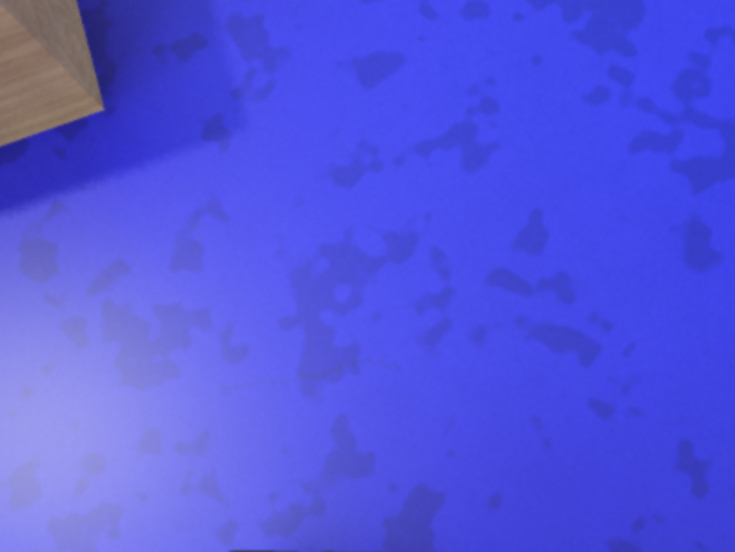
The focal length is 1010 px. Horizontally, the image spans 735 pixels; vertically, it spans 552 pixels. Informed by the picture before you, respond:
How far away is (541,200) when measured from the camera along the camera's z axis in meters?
0.123

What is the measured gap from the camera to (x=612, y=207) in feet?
0.397

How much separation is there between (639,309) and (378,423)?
34mm

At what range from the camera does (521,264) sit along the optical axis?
0.397 feet

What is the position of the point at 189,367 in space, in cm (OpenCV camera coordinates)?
(-2.2, 1.1, 12.4)

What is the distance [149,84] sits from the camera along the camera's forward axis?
0.135 m

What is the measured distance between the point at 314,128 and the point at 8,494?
0.192ft

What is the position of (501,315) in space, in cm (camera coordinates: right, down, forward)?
(1.6, 0.5, 12.0)

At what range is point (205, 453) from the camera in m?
0.121

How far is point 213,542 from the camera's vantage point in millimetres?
118

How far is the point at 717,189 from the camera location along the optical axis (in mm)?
119

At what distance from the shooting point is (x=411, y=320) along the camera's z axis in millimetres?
121

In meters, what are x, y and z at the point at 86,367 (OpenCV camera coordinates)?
(-0.035, 0.011, 0.126)

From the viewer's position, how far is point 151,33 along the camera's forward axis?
0.137m

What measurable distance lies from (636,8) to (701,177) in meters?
0.024
